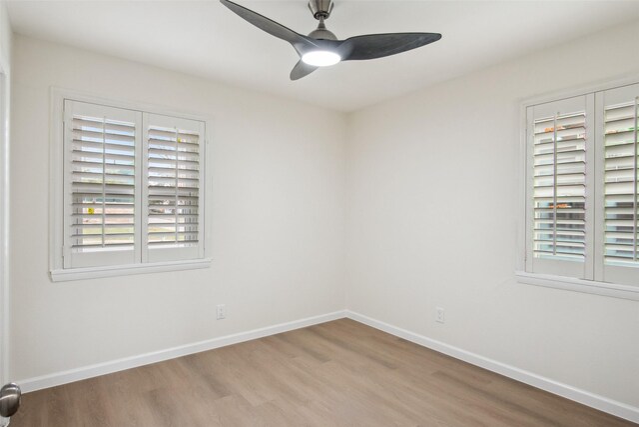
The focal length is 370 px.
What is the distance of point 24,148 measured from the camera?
259 cm

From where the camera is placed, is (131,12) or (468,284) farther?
(468,284)

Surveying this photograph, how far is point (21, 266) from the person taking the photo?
8.50 ft

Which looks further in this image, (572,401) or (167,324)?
(167,324)

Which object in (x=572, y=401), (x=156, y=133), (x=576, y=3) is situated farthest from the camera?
(x=156, y=133)

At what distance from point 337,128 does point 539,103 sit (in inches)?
88.1

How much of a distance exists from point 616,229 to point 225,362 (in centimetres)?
306

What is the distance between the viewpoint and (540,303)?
2.74 m

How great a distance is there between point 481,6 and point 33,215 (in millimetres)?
3267

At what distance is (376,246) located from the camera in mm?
4109

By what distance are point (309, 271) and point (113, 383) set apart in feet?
6.96

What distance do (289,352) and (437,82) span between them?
9.38 feet

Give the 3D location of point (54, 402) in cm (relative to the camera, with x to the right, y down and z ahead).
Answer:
(-180, 128, 248)

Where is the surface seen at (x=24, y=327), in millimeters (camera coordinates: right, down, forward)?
(-2097, 809, 2607)

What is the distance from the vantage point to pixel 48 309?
2.69 meters

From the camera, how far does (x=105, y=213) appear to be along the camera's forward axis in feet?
9.32

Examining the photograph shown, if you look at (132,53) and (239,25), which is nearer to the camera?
(239,25)

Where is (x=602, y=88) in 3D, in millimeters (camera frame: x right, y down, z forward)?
(1864, -822, 2416)

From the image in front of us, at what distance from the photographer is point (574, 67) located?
2.56 metres

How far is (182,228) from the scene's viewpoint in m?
3.24

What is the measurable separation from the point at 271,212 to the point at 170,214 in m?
1.05

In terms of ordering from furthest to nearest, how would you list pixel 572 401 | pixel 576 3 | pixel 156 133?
pixel 156 133
pixel 572 401
pixel 576 3

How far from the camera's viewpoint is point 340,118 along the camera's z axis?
447 centimetres
